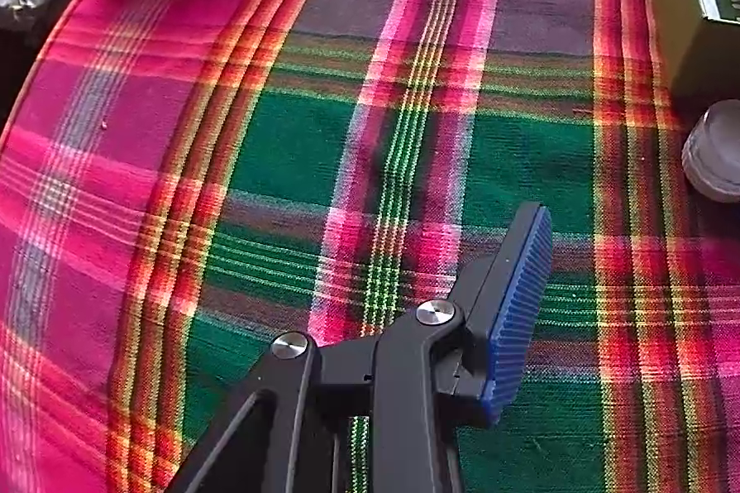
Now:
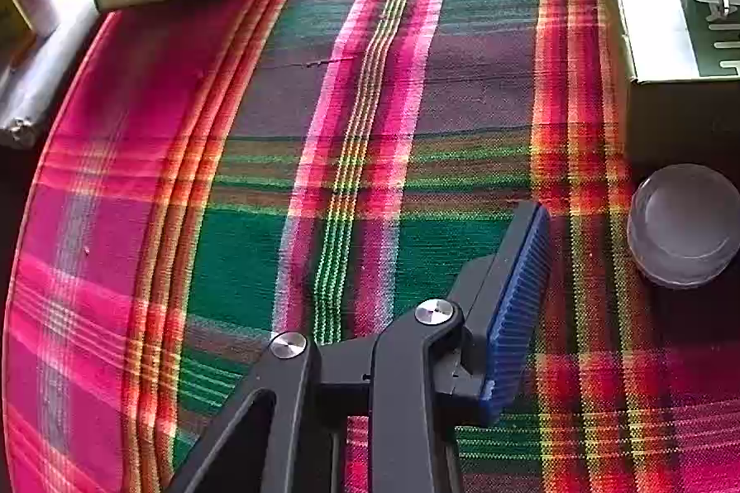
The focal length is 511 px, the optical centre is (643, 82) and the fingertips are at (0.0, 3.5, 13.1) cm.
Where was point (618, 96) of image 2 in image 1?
[666, 42]
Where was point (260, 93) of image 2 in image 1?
out of view
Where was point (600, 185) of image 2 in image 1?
[649, 107]
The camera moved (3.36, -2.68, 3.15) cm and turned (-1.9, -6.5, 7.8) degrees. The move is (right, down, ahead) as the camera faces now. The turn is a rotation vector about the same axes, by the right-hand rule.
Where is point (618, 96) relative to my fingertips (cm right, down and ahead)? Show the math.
In image 1: (666, 42)
Lens distortion: small
Corrected for the turn = (666, 42) rotated by (1.9, 6.5, -7.8) degrees = (718, 18)
Disparity in x = 718 - 618 = 100 px
Pixels from centre = 718 - 643 = 75 px
Depth = (focal length * move right - pixels from centre * move ahead) / disparity = (511 * 3.36 - 75 * 3.15) / 100 = (1716.96 - 236.25) / 100 = 1480.71 / 100 = 14.8 cm
Right of the camera = (x - centre x) * depth / focal length = (618 - 643) * 14.8 / 511 = -0.7 cm
Down from the camera = (y - centre y) * depth / focal length = (96 - 82) * 14.8 / 511 = 0.4 cm
Offset = (right, down, depth) - fingertips = (-0.7, 0.4, 14.8) - (0.0, 3.5, 13.1) = (-0.7, -3.1, 1.7) cm
Between the fingers? no
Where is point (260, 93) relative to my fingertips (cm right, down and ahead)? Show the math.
In image 1: out of view, so can't triangulate
Depth ≈ 14.5 cm
Right of the camera ≈ -13.7 cm
Down from the camera ≈ 0.4 cm
Offset = (right, down, depth) - fingertips = (-13.7, 0.4, 14.5) - (0.0, 3.5, 13.1) = (-13.7, -3.1, 1.4) cm
Between the fingers? no
